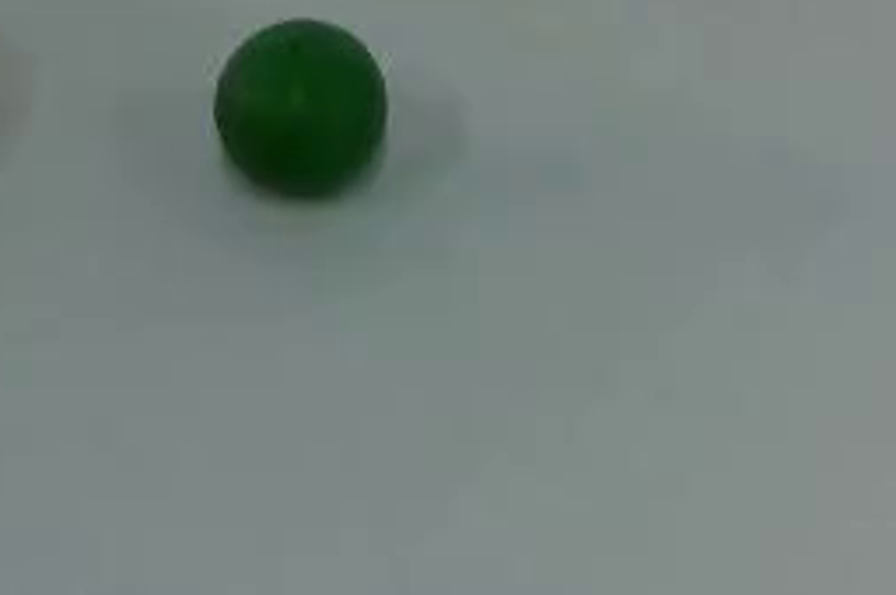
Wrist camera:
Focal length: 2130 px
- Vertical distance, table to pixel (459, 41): 0.0 cm
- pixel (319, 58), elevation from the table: 3.7 cm
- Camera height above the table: 38.9 cm
